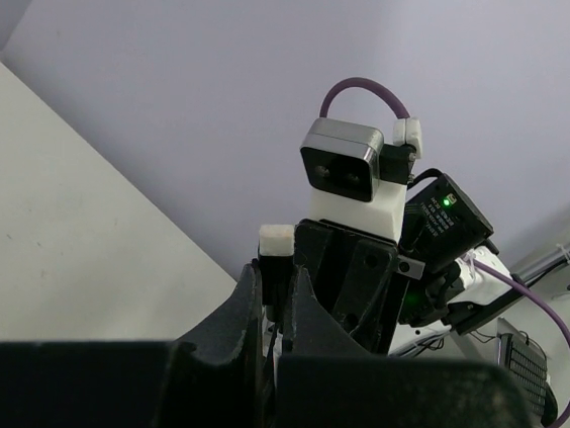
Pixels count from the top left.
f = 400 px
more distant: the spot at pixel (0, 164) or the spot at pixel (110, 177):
The spot at pixel (110, 177).
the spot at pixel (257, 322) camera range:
9.2 centimetres.
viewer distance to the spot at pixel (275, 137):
76.9 centimetres.
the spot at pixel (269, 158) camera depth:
78.6 centimetres.
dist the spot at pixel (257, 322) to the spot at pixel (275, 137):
69.9 centimetres.
